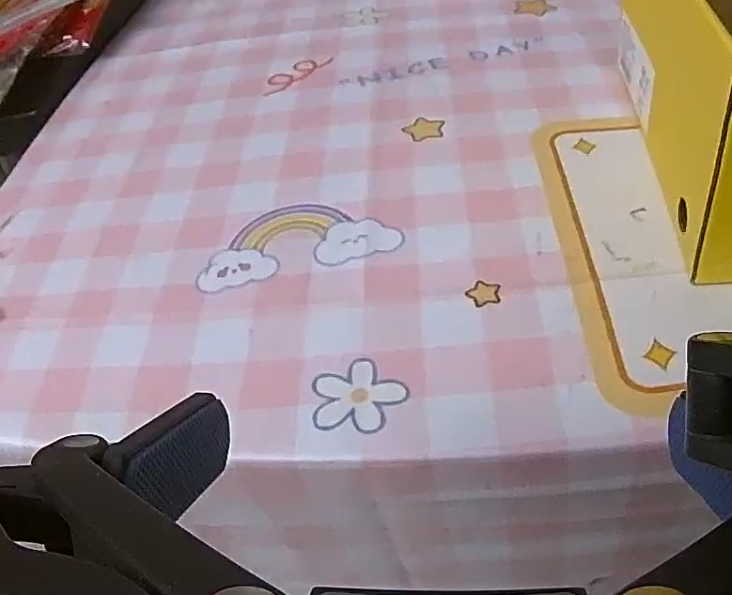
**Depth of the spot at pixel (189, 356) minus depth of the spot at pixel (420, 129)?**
-102 mm

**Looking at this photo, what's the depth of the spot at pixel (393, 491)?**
275 mm

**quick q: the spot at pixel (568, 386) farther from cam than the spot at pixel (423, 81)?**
No

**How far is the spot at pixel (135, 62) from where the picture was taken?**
557 mm

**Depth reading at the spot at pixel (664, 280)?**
309 mm

